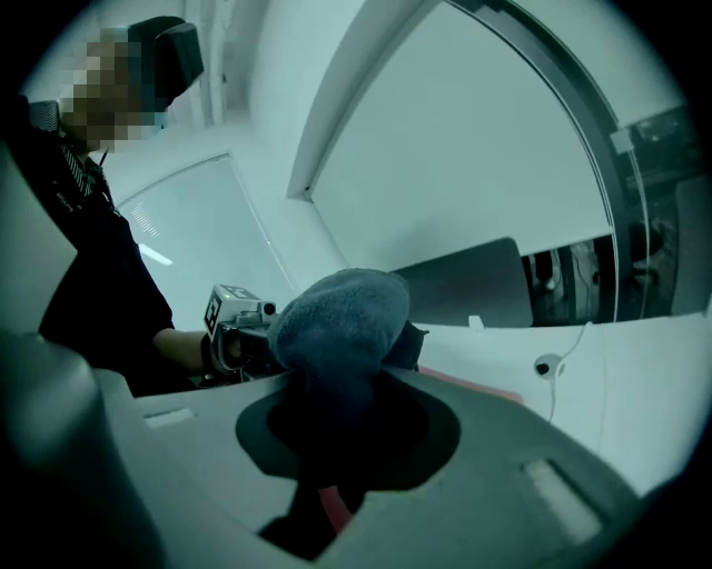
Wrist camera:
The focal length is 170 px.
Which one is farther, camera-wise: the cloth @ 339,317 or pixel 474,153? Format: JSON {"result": "pixel 474,153"}
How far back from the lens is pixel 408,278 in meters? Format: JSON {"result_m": 0.551}
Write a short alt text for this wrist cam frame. Fisheye view of a bunched-up cloth held up in front of the camera, with a person in dark clothes on the left.
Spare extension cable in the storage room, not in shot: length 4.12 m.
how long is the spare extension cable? 4.12 m
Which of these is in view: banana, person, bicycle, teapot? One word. person
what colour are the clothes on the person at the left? black
